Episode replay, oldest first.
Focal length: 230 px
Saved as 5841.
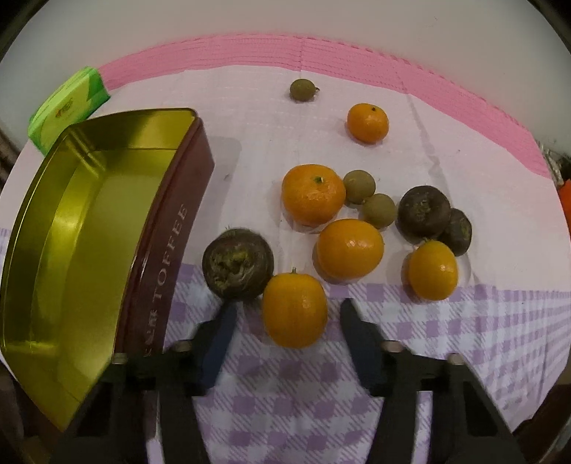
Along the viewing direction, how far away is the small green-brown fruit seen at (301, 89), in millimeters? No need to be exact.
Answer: 193 mm
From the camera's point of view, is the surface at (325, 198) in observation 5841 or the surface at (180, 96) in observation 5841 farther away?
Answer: the surface at (180, 96) in observation 5841
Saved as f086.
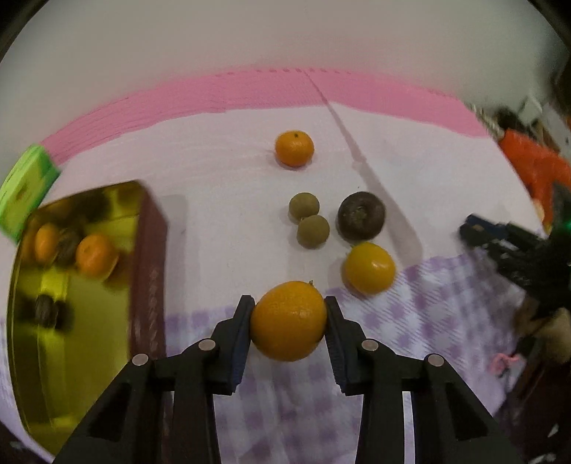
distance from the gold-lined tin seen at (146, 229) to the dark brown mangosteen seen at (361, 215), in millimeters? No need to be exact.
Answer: 162 mm
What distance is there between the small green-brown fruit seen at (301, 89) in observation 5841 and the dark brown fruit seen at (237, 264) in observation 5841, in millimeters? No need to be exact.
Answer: 180 mm
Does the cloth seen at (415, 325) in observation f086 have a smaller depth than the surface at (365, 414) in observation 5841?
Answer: no
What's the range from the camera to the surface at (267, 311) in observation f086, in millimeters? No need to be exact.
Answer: 98 mm
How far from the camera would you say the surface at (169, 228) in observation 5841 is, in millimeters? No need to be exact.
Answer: 118 mm
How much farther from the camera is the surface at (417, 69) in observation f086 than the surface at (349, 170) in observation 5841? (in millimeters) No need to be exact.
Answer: 190 mm
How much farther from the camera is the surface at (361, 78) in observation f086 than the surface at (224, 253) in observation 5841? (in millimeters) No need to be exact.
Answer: 246 mm
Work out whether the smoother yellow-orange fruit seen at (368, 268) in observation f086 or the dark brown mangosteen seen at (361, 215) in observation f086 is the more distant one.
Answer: the dark brown mangosteen
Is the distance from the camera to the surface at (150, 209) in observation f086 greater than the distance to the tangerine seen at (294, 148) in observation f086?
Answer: no
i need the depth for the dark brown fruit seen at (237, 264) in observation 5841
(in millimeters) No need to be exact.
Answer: 116 mm
